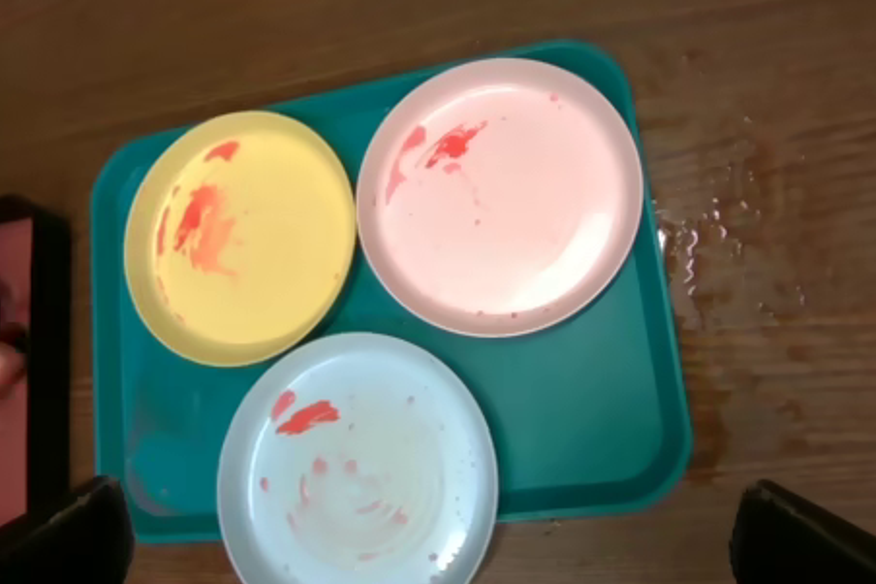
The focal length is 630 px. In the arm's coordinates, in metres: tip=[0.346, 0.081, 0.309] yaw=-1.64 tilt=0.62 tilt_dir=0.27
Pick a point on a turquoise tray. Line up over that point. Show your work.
Turquoise tray: at (590, 410)
Where the gripper would land: (544, 408)
Gap right in the picture: about 0.028 m
Gap up in the picture: about -0.001 m
Picture right, in the arm's axes = (cos(yaw), sin(yaw)) = (cos(-1.64), sin(-1.64)) = (-0.069, -0.998)
Picture up, in the arm's axes = (-sin(yaw), cos(yaw)) = (0.998, -0.069)
Move = gap right * picture right + gap up * picture up = 0.028 * (-0.069, -0.998) + (-0.001) * (0.998, -0.069) = (-0.003, -0.028) m
Target = tip + move = (0.346, 0.081) + (-0.003, -0.028) = (0.343, 0.053) m
Distance to move = sqrt((-0.003)^2 + (-0.028)^2) = 0.028 m
Lined up before the move (within 0.02 m)? 0.028 >= 0.02, so no
